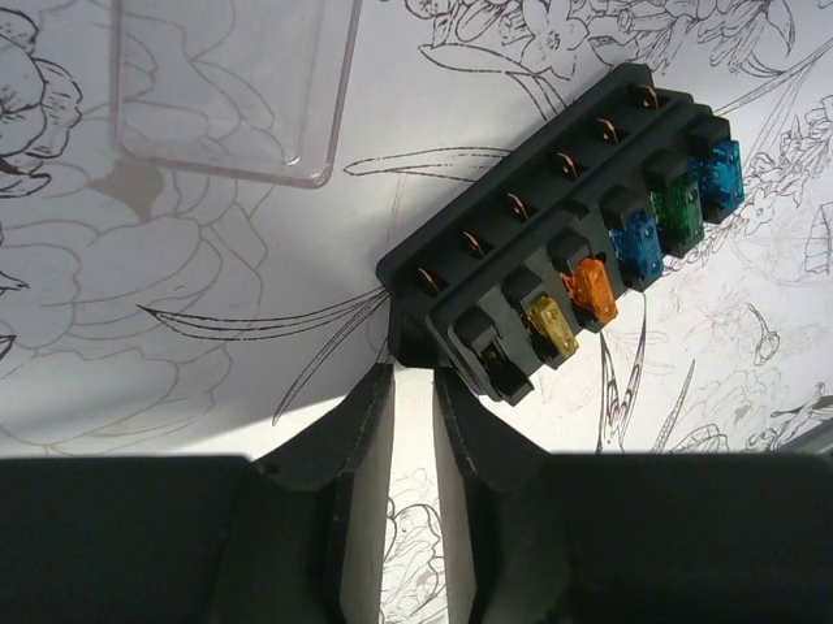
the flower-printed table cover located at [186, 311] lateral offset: left: 48 mm
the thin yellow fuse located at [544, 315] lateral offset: right: 37 mm
